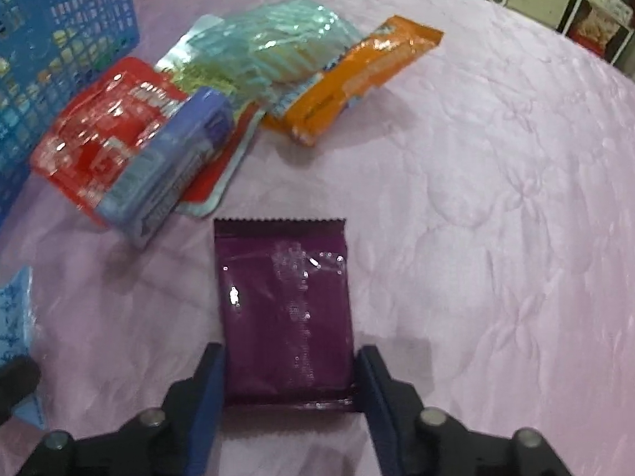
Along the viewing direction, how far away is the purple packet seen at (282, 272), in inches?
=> 4.7 inches.
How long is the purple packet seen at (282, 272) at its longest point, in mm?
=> close to 67 millimeters
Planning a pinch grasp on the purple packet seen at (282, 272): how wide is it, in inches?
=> It's about 1.8 inches across.
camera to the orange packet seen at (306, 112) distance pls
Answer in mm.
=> Roughly 143 millimeters.
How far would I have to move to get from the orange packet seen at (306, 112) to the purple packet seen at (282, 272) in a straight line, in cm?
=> About 7.6 centimeters.
